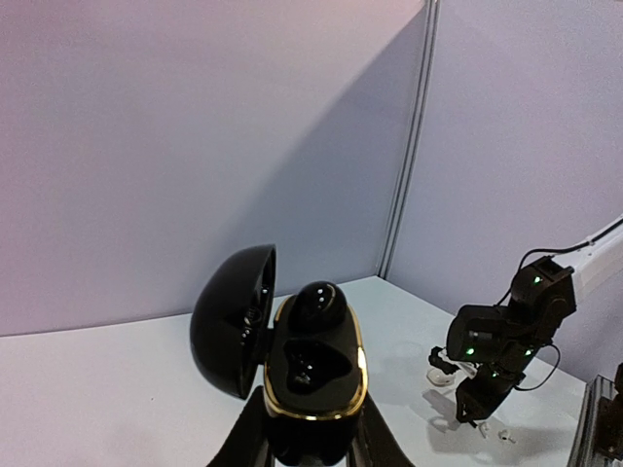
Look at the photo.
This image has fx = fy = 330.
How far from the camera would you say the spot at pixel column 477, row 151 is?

Approximately 809 millimetres.

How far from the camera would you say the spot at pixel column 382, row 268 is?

Approximately 1061 millimetres.

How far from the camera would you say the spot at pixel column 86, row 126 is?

Approximately 413 millimetres.

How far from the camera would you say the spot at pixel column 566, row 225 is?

Approximately 637 millimetres.

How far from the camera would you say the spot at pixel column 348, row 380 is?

Approximately 62 millimetres.

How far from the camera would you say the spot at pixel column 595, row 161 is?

Approximately 568 millimetres.

